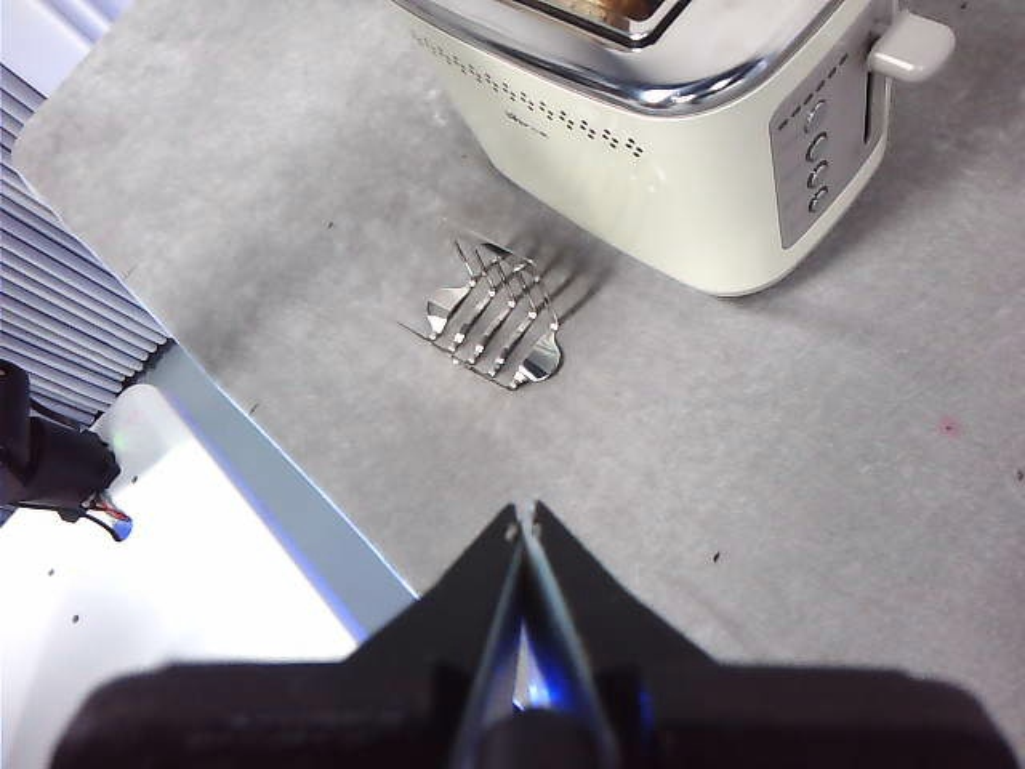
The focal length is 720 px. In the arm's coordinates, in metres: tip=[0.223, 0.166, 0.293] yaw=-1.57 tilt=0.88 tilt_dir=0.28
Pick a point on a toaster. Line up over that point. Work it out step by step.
Toaster: at (707, 135)
Spot straight below the gripper: (696, 680)
Error right in the image ~ 0.039 m
Error up in the image ~ 0.190 m
Image right, in the arm's axes = (cos(yaw), sin(yaw)) = (cos(-1.57), sin(-1.57)) = (0.001, -1.000)
Image up, in the arm's axes = (-sin(yaw), cos(yaw)) = (1.000, 0.001)
Move = error right * image right + error up * image up = 0.039 * (0.001, -1.000) + 0.190 * (1.000, 0.001) = (0.190, -0.039) m
New position = tip + move = (0.223, 0.166) + (0.190, -0.039) = (0.413, 0.127) m
Length of the move = sqrt(0.190**2 + (-0.039)**2) = 0.194 m
Already lined up (within 0.02 m)? 0.194 >= 0.02, so no
